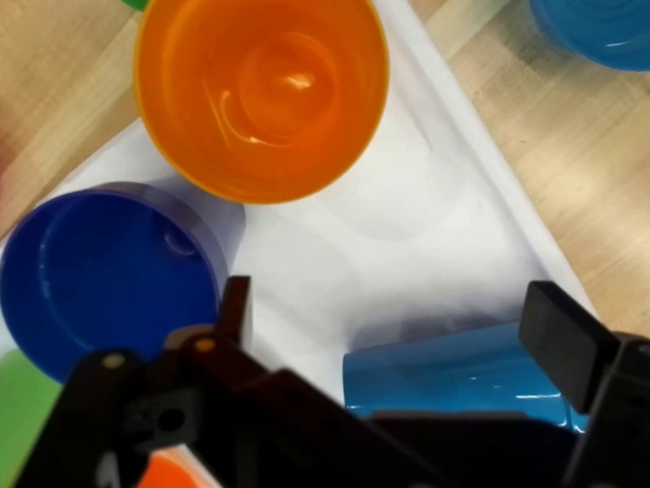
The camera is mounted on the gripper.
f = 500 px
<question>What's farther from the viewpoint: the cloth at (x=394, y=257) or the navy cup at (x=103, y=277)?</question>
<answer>the cloth</answer>
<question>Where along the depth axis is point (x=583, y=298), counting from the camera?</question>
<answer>14 inches</answer>
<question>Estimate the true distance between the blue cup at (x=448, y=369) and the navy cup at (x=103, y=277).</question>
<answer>8 inches</answer>
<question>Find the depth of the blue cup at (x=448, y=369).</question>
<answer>12 inches</answer>
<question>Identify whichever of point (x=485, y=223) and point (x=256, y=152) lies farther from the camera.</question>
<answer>point (x=485, y=223)</answer>
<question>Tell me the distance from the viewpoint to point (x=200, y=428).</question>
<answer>4 inches</answer>
